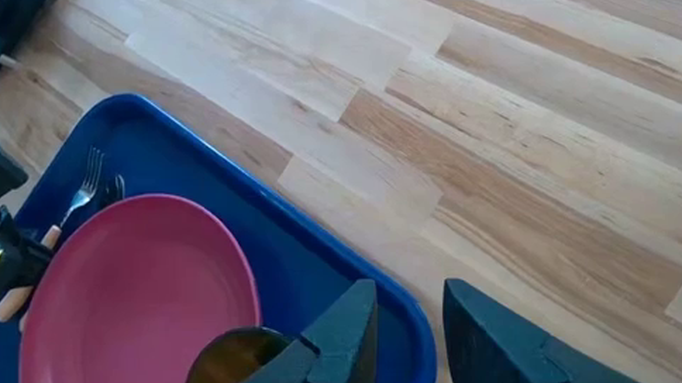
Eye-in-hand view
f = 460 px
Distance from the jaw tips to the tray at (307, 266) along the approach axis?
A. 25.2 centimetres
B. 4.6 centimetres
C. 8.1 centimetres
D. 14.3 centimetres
A

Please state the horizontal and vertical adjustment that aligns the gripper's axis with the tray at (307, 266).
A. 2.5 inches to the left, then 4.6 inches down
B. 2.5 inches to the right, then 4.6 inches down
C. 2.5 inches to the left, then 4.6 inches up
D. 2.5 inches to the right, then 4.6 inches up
A

